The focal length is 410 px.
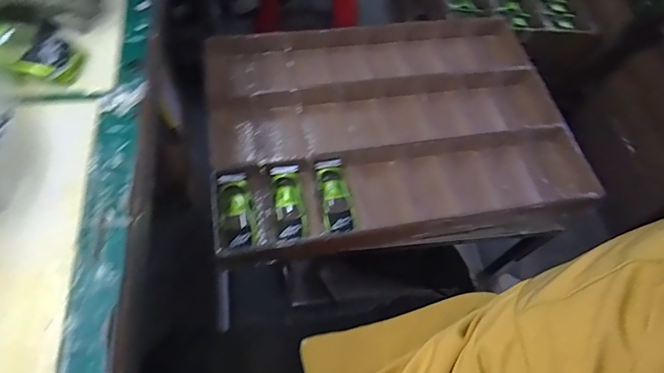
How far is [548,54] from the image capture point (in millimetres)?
1458

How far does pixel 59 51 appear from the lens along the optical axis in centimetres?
39.5

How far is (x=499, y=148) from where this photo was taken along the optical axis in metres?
0.757

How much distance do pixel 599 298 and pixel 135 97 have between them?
40.3cm

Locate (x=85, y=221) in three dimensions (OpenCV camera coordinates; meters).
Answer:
(-0.201, 0.029, 0.336)

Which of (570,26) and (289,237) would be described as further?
(570,26)

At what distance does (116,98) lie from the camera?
0.400m

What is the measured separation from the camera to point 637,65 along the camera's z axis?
1194 millimetres

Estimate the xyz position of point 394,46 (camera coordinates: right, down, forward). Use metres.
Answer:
(0.132, -0.294, 0.868)

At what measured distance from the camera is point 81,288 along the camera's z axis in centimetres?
31.1

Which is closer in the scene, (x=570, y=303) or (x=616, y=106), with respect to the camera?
(x=570, y=303)

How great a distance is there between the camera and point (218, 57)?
0.821m

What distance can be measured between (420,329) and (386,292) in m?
0.493

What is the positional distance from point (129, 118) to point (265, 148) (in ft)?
1.294

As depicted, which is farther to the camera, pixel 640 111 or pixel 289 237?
pixel 640 111

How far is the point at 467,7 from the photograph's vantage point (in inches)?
50.33

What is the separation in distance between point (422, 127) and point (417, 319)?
42.0 centimetres

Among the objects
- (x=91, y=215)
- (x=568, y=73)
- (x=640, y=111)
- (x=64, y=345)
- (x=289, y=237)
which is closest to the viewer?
(x=64, y=345)

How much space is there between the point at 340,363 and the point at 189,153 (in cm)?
73.2

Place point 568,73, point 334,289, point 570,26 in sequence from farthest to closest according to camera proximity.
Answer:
1. point 568,73
2. point 570,26
3. point 334,289

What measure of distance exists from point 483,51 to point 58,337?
899mm

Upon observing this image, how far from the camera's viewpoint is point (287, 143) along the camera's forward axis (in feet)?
2.565

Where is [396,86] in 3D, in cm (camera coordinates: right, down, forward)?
(12.4, -19.2, 79.0)
